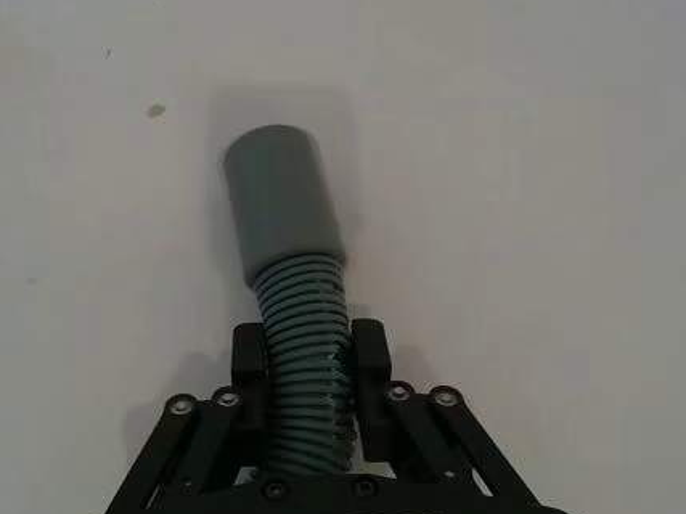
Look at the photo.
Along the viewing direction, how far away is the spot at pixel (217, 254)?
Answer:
18.3cm
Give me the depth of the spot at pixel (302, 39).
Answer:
22.5cm
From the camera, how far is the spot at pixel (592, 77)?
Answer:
23.3cm
